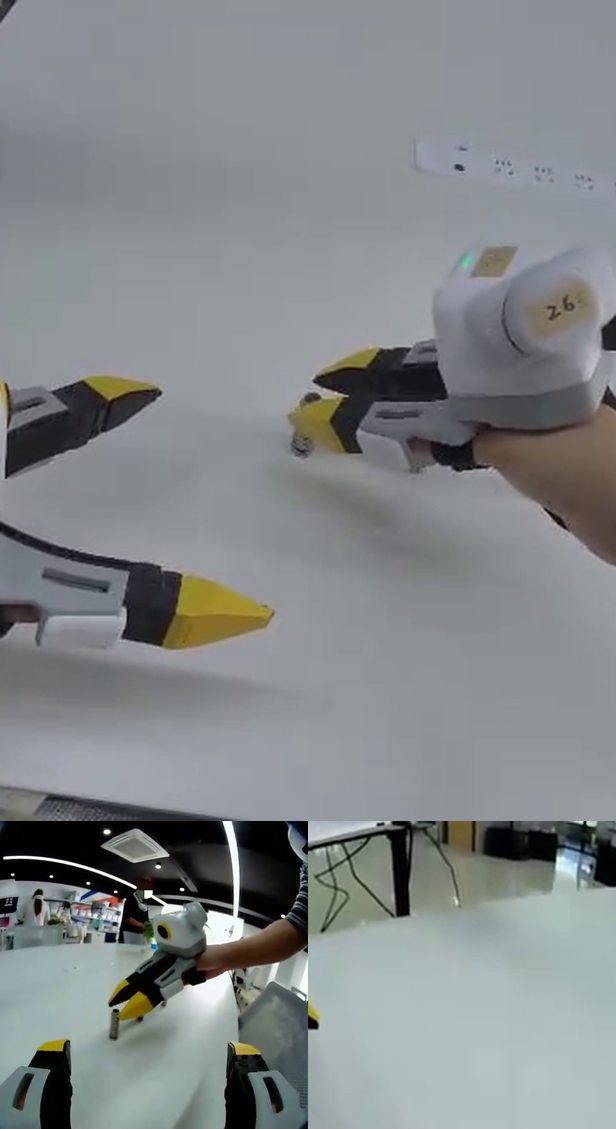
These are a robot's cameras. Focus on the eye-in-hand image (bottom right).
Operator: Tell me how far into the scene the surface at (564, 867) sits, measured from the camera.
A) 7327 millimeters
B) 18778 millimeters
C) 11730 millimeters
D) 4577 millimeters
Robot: D
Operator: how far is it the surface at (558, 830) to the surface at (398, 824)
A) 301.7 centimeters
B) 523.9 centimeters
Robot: B
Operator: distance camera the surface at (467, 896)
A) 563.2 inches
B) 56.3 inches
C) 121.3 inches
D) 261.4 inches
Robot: C
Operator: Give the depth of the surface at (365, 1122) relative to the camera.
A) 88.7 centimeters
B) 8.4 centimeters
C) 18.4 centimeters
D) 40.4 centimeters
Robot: C
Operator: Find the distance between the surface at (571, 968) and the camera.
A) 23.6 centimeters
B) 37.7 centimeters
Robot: B
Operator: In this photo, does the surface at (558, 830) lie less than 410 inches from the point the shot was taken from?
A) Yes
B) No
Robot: A
